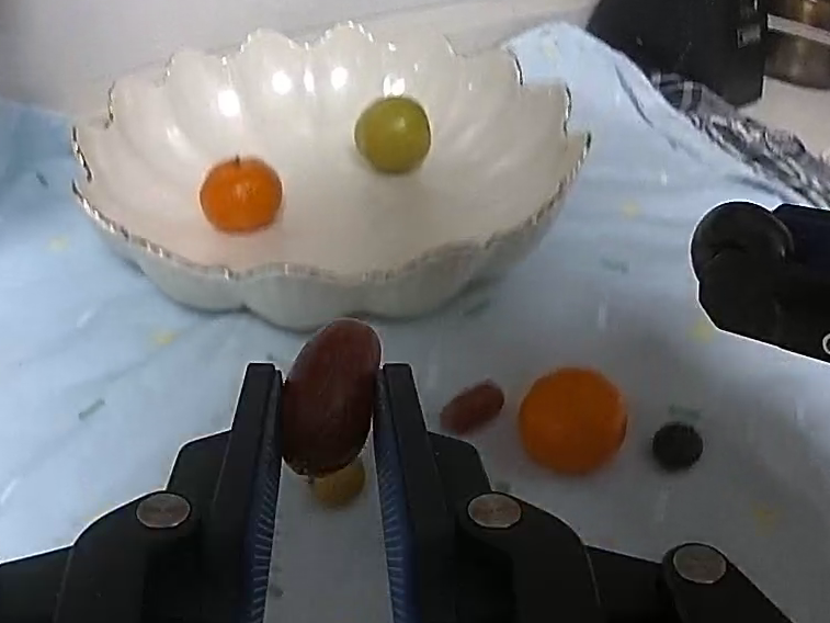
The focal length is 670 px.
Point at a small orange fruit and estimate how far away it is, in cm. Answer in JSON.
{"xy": [239, 193], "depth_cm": 36.7}
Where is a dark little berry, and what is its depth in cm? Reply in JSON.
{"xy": [677, 443], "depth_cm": 23.9}
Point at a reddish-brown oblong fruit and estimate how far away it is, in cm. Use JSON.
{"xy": [328, 409], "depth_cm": 11.3}
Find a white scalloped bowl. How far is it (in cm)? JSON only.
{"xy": [325, 279], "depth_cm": 25.7}
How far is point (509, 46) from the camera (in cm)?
56.2
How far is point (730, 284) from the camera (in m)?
0.132
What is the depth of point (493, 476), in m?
0.249
